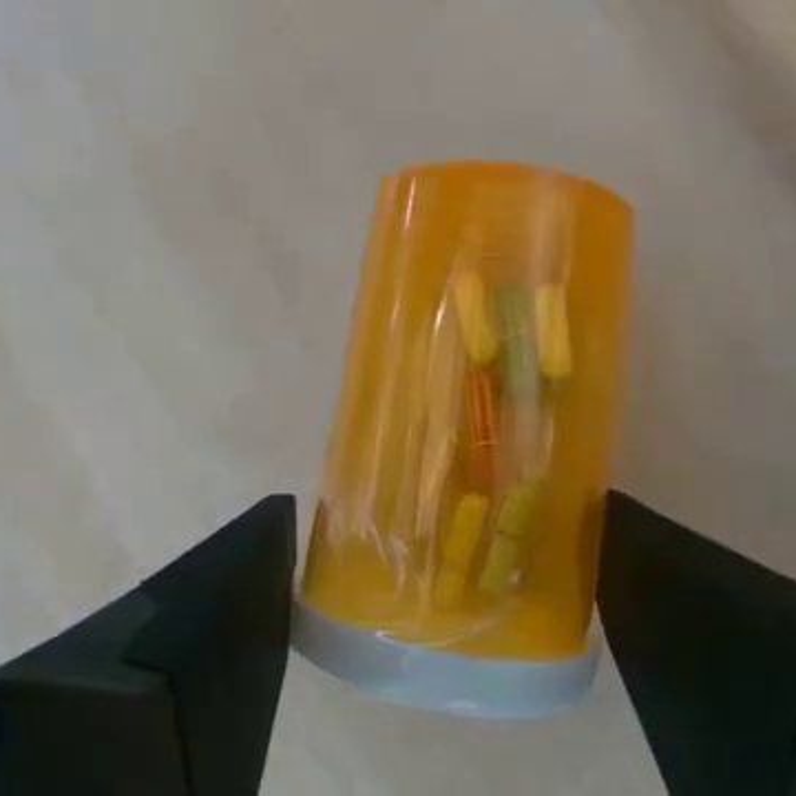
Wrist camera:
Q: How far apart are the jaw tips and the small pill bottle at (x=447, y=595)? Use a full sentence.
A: Distance from the claw tips to the small pill bottle at (x=447, y=595) is estimated at 25 millimetres.
